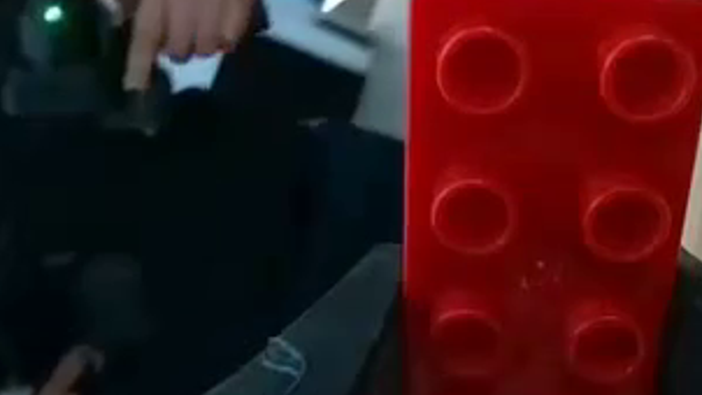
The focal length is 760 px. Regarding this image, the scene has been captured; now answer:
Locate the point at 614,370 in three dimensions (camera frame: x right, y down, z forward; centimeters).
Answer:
(3.0, 2.0, 8.5)

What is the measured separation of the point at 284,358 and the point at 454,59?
1.31 inches

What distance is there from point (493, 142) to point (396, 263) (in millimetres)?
26

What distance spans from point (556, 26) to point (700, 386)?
0.135 feet

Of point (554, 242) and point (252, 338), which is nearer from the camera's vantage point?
point (554, 242)

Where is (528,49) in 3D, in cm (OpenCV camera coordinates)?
(1.8, -1.5, 7.4)

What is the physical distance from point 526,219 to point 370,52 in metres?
3.82

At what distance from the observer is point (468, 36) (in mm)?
73

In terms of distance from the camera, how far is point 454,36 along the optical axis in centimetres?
7.4

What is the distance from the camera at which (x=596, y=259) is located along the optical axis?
81mm

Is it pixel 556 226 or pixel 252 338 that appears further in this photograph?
pixel 252 338

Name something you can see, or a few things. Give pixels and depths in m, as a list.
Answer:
- red block (547, 207): 0.079 m

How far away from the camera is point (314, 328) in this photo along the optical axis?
80mm

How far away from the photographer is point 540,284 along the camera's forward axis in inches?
3.27

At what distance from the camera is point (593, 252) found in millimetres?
78

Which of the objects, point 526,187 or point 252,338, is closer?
point 526,187

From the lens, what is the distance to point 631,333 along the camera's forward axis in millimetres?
82

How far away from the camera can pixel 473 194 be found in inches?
3.13
